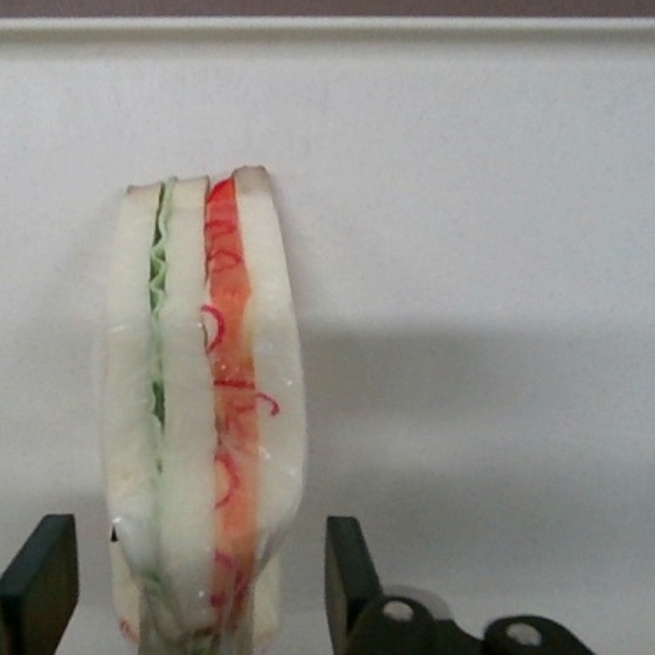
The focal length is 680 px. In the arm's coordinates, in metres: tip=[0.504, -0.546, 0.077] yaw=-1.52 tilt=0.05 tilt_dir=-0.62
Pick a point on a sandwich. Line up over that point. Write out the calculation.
Sandwich: at (201, 430)
Where the gripper would land: (204, 543)
Gap right in the picture ≈ 0.001 m
Gap up in the picture ≈ 0.030 m
Picture right, in the arm's axes = (cos(yaw), sin(yaw)) = (cos(-1.52), sin(-1.52)) = (0.051, -0.999)
Picture up, in the arm's axes = (-sin(yaw), cos(yaw)) = (0.999, 0.051)
Move = gap right * picture right + gap up * picture up = 0.001 * (0.051, -0.999) + 0.030 * (0.999, 0.051) = (0.030, 0.001) m
Goal = tip + move = (0.504, -0.546) + (0.030, 0.001) = (0.534, -0.545) m
Length of the move = sqrt(0.030^2 + 0.001^2) = 0.030 m
Lined up to begin with (within 0.02 m)? 0.030 >= 0.02, so no
